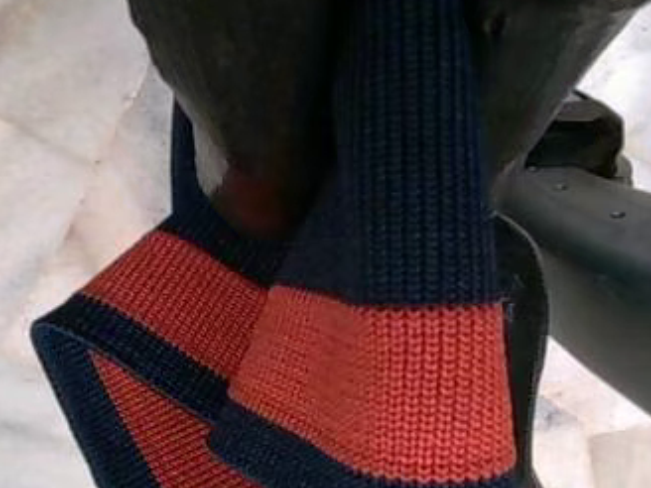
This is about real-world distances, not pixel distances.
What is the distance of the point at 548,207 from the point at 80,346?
29.6 cm

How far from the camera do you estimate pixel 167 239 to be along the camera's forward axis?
0.10 metres

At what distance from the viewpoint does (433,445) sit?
0.197ft

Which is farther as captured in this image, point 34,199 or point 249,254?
point 34,199

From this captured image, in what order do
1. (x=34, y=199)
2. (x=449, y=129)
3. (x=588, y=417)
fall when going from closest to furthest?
(x=449, y=129), (x=34, y=199), (x=588, y=417)

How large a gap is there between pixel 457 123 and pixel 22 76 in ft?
2.63

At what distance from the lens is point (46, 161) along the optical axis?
820mm

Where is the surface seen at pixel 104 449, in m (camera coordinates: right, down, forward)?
(-0.026, 0.024, 0.091)

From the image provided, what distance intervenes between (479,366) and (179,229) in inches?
1.93

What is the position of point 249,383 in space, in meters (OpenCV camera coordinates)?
(-0.008, 0.014, 0.078)

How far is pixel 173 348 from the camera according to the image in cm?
8.9

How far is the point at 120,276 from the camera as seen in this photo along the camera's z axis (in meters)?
0.09

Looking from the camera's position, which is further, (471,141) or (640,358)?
(640,358)

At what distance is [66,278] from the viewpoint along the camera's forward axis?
877 millimetres

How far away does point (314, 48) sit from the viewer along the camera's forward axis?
0.06 metres

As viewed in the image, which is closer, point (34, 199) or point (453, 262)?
point (453, 262)

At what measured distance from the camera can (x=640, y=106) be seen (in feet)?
2.73

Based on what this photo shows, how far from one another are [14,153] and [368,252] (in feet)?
2.69

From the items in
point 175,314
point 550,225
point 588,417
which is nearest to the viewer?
point 175,314

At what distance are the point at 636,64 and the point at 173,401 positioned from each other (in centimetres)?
81.8

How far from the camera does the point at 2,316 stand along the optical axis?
88.8cm

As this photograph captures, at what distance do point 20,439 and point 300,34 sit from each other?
1015mm

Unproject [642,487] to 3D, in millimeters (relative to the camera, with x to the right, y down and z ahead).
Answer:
(428, 330, 1070)
